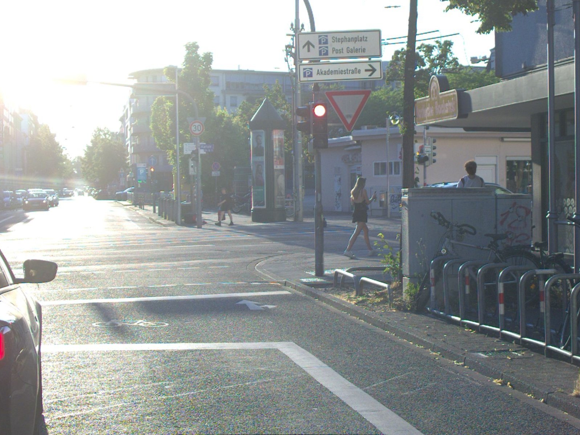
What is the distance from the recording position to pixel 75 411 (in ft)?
28.6

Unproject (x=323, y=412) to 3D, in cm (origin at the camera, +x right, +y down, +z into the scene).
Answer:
(24, 138, 883)

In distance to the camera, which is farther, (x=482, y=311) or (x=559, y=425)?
(x=482, y=311)

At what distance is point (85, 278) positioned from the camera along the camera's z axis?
22419 mm

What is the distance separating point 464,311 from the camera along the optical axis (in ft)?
49.2

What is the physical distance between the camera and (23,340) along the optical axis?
529 centimetres

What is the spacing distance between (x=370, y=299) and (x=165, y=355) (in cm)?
592

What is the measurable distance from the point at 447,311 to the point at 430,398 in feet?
16.6

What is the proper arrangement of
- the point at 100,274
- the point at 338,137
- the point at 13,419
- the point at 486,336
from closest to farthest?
the point at 13,419 → the point at 486,336 → the point at 100,274 → the point at 338,137

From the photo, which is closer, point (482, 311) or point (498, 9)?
point (482, 311)

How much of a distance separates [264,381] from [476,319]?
12.6ft

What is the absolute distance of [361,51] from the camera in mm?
21989

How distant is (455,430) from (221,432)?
5.04 feet

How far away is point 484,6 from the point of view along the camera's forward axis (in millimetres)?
17562

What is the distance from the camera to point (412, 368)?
11.1 metres

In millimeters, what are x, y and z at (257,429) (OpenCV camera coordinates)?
(-213, 1376, 8125)

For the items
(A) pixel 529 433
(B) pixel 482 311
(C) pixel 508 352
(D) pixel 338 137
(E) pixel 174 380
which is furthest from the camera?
(D) pixel 338 137

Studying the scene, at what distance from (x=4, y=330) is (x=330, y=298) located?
1286cm

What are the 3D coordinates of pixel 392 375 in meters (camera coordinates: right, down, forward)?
(0.88, 1.36, 10.71)

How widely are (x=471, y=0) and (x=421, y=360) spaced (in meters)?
6.11

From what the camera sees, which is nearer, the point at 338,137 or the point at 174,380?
the point at 174,380

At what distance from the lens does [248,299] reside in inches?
710

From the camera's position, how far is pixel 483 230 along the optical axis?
50.2ft
